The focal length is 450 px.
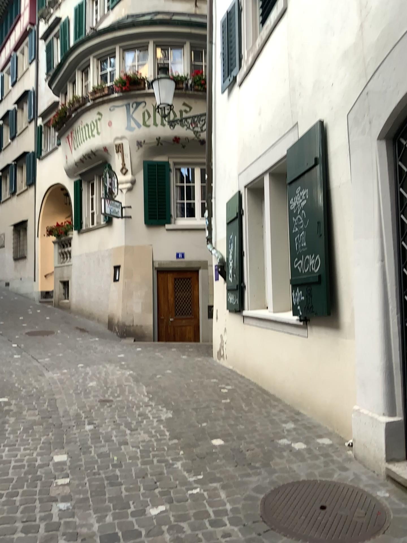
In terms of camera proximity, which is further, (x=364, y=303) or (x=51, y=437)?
(x=51, y=437)

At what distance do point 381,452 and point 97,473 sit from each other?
191 centimetres

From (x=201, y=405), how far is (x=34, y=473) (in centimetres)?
193

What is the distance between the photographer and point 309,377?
168 inches

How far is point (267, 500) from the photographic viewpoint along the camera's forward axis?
9.00 feet

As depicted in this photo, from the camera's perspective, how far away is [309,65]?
4070mm

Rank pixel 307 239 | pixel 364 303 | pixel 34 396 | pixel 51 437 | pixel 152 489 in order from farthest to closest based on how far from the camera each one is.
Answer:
pixel 34 396 → pixel 307 239 → pixel 51 437 → pixel 364 303 → pixel 152 489

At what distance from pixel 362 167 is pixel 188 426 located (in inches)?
102

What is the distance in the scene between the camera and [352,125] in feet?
11.1

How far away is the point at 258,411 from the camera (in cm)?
442

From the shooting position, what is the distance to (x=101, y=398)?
16.0 ft

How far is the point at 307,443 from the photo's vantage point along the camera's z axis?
358 cm

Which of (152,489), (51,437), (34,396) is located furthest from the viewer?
(34,396)

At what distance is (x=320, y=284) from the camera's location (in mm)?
3908

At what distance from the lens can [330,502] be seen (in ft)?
8.75

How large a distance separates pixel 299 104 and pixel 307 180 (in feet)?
2.62

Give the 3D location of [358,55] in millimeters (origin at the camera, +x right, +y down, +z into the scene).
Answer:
(1119, -1513, 3256)

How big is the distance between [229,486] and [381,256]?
1.80 m

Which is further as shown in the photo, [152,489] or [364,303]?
[364,303]

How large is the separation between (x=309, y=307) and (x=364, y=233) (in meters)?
1.12

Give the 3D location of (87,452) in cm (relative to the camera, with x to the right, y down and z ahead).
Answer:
(-89, 143, 348)

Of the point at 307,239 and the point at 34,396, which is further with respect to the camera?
the point at 34,396

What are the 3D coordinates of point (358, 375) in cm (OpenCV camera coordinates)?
(111, 78, 323)
